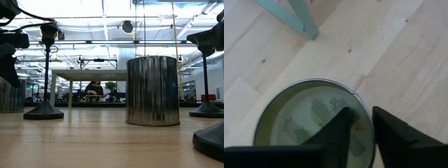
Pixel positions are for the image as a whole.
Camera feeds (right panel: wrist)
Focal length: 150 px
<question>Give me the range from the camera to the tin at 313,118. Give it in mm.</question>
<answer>117</answer>
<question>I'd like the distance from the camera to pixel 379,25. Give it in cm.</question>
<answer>19.9</answer>
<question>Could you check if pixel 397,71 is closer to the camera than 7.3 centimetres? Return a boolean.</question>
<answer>false</answer>
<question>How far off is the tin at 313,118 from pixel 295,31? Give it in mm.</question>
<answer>146</answer>
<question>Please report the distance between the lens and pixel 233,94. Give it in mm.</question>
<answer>208</answer>
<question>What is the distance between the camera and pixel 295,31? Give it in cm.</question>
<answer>21.6</answer>
